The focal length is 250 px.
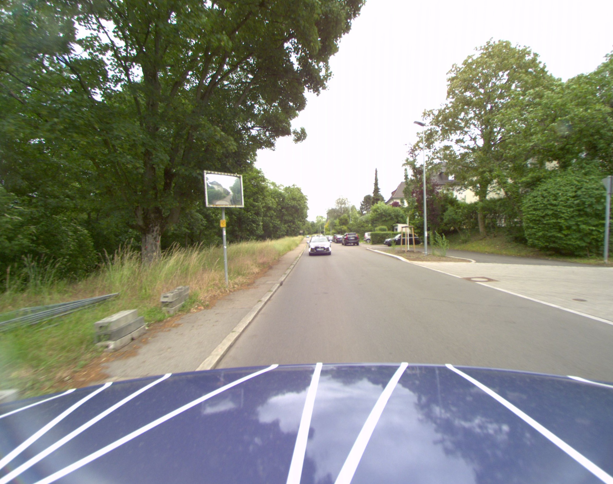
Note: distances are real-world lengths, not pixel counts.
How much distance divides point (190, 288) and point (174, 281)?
16.1 inches

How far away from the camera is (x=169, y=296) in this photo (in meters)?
5.79

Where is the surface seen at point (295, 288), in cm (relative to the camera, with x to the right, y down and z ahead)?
(-35, 147, 813)

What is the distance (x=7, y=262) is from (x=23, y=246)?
7.08ft

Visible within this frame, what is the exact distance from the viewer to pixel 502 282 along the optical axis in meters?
7.41

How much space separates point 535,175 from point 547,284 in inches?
283

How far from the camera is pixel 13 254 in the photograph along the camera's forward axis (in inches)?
347

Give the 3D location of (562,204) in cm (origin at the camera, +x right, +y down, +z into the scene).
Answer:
(1035, -150, 962)

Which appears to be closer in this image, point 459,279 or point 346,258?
point 459,279

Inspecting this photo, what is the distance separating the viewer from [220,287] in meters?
7.04

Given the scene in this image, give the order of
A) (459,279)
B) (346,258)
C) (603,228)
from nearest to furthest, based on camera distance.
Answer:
(459,279) < (603,228) < (346,258)

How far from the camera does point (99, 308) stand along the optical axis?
18.4ft

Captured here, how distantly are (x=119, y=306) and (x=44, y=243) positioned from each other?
8817 mm

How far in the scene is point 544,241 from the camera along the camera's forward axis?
10.5m

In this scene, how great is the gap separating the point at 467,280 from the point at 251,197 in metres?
27.9

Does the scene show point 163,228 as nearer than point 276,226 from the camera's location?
Yes

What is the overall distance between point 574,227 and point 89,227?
24697mm

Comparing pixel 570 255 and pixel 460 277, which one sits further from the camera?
pixel 570 255

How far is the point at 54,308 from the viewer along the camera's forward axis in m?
6.04

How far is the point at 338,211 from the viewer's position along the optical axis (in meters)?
68.4

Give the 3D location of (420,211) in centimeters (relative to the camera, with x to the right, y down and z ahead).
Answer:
(1129, -301, 2425)

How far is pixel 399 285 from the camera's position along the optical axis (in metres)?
7.83

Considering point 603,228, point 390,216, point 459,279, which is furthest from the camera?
point 390,216
